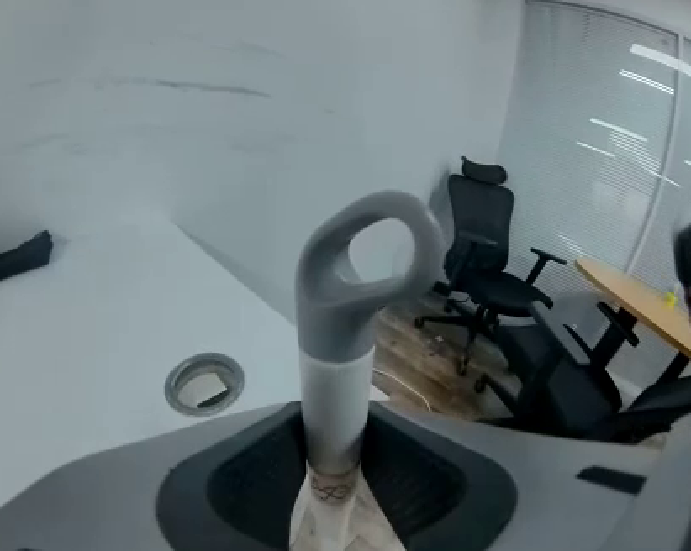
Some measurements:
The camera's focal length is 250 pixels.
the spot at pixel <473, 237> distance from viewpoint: 1127 mm
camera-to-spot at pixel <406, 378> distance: 1233 mm
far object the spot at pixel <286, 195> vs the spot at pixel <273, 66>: the spot at pixel <286, 195>
